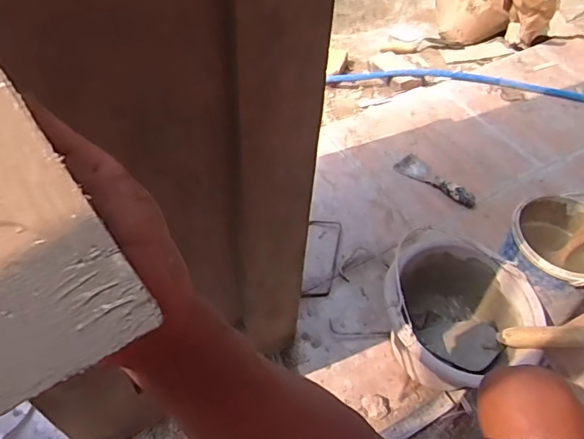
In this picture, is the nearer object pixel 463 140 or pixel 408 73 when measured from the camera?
pixel 463 140

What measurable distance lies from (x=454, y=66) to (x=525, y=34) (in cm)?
21.7

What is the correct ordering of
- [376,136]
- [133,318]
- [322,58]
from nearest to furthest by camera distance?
[133,318] < [322,58] < [376,136]

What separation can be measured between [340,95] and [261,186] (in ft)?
3.026

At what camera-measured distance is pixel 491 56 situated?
1.445m

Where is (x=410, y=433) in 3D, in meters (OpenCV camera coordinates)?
(0.181, 0.325, 0.775)

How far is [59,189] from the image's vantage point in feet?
0.565

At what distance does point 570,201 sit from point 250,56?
69.4cm

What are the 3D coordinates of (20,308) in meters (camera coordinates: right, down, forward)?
(-0.090, 0.030, 0.177)

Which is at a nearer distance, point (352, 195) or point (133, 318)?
point (133, 318)

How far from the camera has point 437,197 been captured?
1067 millimetres

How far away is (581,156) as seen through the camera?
3.833 feet

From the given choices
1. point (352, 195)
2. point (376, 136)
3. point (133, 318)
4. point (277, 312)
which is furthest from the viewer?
point (376, 136)

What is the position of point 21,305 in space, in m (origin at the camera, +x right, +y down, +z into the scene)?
(-0.090, 0.029, 0.178)

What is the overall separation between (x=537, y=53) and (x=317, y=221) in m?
0.876

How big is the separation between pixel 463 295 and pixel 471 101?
2.060ft

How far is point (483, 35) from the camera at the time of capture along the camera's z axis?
1.493m

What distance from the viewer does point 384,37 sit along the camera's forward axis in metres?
1.585

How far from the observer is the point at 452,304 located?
2.865 feet

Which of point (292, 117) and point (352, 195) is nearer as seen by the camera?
point (292, 117)

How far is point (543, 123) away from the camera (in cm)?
124.3

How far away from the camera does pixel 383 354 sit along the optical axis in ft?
2.834

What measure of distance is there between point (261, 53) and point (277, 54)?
0.016 meters
